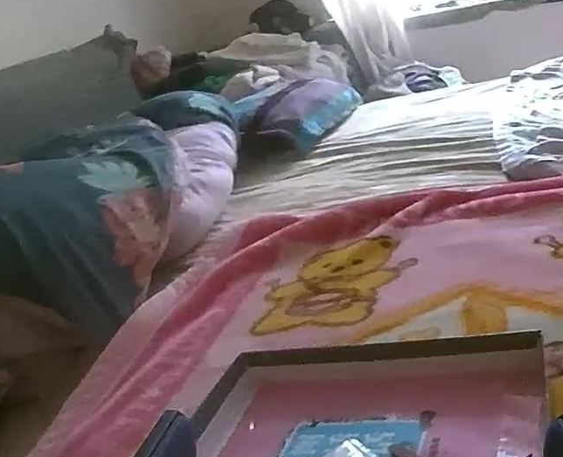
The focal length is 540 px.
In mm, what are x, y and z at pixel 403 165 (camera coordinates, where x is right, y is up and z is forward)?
(249, 132, 1086)

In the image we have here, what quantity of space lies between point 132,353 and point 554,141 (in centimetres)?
74.6

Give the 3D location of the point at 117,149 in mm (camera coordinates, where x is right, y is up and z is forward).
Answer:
(-282, 136, 883)

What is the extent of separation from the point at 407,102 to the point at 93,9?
1592 mm

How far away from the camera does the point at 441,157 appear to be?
3.458 feet

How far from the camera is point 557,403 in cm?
36.7

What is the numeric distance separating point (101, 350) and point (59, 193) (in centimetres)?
22.5

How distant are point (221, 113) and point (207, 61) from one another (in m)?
1.09

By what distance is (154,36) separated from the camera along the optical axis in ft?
8.67

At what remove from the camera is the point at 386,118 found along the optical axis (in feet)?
5.03

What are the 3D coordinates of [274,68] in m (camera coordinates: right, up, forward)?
(-0.044, 0.713, 2.330)

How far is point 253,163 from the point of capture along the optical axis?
1.47 meters

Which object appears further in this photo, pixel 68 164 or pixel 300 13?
pixel 300 13

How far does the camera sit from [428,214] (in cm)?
77.7

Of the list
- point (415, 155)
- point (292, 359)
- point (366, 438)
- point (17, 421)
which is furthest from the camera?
point (415, 155)

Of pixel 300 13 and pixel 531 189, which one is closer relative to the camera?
pixel 531 189

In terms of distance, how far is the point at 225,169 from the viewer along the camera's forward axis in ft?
3.84

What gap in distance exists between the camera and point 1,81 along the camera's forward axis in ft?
5.69

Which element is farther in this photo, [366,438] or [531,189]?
[531,189]

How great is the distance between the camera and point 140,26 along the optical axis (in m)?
2.56

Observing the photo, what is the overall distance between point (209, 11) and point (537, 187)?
8.767ft

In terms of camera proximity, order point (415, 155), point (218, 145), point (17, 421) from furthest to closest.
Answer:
point (218, 145)
point (415, 155)
point (17, 421)

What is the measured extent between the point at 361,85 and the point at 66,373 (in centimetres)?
224.8
